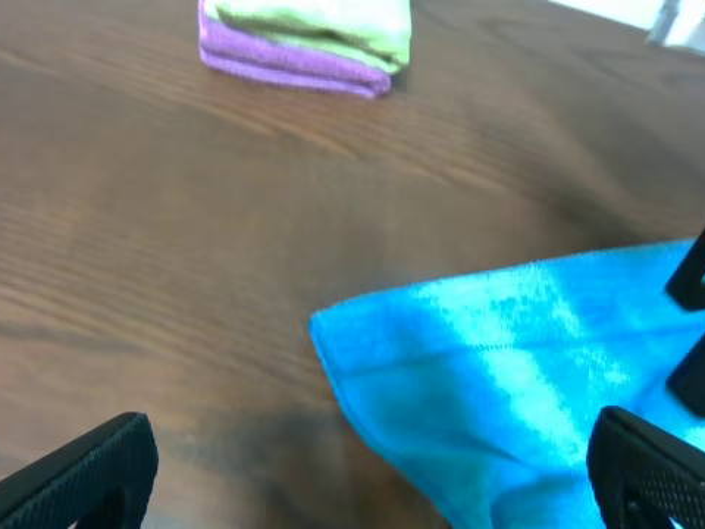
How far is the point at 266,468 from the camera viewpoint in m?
0.226

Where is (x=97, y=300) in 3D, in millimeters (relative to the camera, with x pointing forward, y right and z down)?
(258, -137, 19)

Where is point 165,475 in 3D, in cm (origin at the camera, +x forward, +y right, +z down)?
(21.7, -8.5, 9.6)

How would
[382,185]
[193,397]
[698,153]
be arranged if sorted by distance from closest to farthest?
1. [193,397]
2. [382,185]
3. [698,153]

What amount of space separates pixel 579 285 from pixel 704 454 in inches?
10.05

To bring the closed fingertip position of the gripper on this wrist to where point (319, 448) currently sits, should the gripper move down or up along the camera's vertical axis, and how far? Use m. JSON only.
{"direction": "down", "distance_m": 0.057}

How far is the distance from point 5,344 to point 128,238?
8.1 centimetres

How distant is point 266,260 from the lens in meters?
0.289

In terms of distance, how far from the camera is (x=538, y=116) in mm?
416

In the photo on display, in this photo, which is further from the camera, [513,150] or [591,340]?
[513,150]

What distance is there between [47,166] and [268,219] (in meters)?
0.141

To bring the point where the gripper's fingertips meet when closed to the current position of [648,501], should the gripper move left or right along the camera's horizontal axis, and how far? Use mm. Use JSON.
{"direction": "right", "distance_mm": 47}

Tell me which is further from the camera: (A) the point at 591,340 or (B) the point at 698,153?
(B) the point at 698,153

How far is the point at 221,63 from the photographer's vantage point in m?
0.367

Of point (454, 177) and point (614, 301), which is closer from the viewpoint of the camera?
point (614, 301)

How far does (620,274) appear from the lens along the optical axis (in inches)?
12.43

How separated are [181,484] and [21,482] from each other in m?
0.168

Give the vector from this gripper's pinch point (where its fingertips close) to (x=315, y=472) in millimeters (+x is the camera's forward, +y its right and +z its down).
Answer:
(133, -19, 66)

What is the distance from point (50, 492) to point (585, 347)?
0.286m

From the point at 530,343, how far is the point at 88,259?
26.0 cm

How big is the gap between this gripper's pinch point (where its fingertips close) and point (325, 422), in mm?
154

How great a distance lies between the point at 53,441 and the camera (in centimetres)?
21.8

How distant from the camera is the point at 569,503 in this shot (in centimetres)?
22.9

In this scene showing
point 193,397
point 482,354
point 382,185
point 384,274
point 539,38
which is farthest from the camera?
point 539,38

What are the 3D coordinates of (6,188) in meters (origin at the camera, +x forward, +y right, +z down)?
(0.287, -0.206, -0.045)

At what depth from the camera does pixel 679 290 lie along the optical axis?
0.201 m

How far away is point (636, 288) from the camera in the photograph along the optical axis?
312mm
